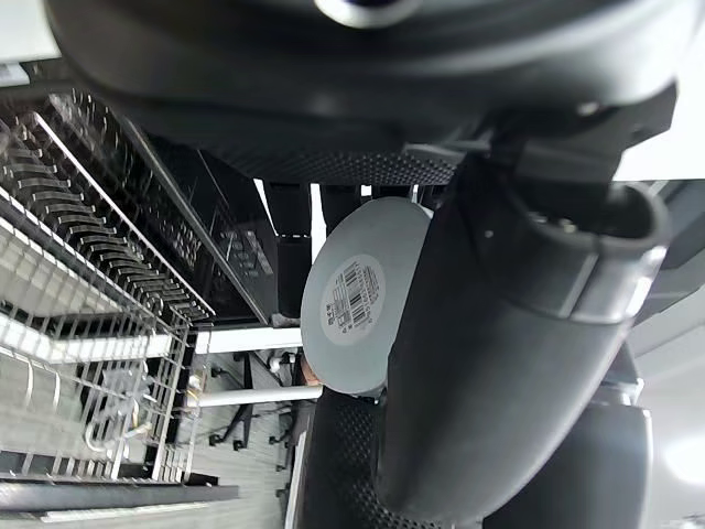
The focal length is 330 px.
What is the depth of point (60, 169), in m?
0.37
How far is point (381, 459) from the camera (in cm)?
7.2
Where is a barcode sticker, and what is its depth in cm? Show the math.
Position in the image: (354, 294)
Endpoints: (342, 344), (364, 255)
Span in pixels = √((364 − 342)² + (344 − 255)²) = 92 px
Physical span ≈ 3.0 cm
Depth = focal length × physical span / span in pixels = 330 × 3.0 / 92 = 10.8 cm
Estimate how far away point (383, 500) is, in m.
0.07
